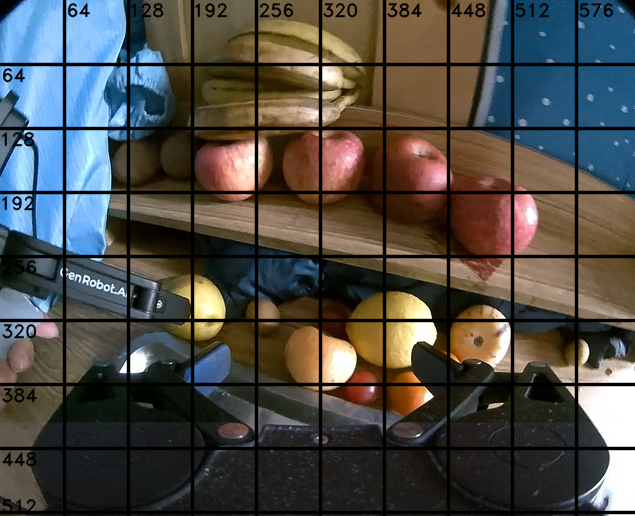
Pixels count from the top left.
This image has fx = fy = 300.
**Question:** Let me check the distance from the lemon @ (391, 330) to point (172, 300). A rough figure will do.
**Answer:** Just about 14 cm.

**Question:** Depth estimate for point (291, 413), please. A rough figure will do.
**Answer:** Looks like 18 cm.

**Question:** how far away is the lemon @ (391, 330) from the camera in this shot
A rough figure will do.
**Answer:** It's about 19 cm away.

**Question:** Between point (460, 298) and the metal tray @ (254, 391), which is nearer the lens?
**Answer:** The closer one is the metal tray @ (254, 391).

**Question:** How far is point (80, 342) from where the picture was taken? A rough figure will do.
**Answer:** I'd estimate 21 cm.

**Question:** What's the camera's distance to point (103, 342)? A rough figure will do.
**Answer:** About 21 cm.

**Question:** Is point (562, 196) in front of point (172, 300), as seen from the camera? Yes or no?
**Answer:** No

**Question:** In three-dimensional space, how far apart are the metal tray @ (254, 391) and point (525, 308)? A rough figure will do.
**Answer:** ~22 cm

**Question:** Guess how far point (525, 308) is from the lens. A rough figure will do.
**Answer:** Roughly 21 cm from the viewpoint.

